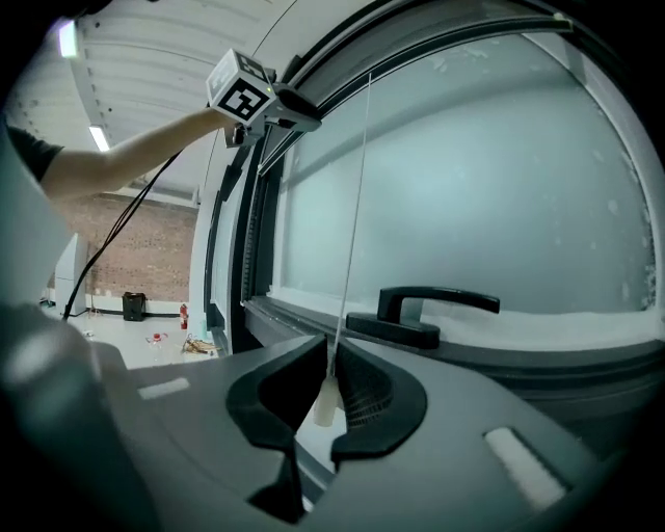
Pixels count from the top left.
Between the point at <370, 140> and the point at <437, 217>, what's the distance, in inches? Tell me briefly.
About 8.9 inches apart.
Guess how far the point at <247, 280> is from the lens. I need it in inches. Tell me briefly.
I'd say 20.9 inches.
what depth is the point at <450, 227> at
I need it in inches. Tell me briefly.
7.2 inches or so.
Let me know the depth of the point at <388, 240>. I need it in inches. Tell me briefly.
The camera is 9.8 inches from the point at <388, 240>.
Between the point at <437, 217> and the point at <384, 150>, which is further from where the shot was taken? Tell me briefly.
The point at <384, 150> is farther.
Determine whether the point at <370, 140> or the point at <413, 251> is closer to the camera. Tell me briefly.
The closer one is the point at <413, 251>.
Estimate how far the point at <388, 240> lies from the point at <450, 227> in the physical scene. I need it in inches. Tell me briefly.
Looks like 3.8 inches.
